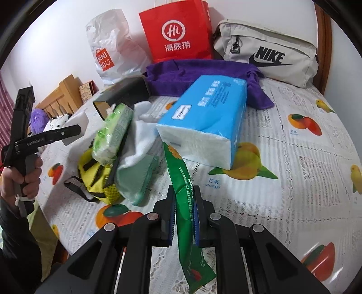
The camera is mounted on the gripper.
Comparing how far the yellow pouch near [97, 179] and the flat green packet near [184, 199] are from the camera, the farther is the yellow pouch.
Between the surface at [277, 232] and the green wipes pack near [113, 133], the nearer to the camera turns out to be the surface at [277, 232].
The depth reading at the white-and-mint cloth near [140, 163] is 15.5cm.
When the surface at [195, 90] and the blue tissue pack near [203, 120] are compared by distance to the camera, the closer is the blue tissue pack near [203, 120].
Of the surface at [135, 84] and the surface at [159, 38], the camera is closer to the surface at [135, 84].
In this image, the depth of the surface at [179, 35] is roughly 35.1cm.
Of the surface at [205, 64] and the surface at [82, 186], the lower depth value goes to the surface at [82, 186].
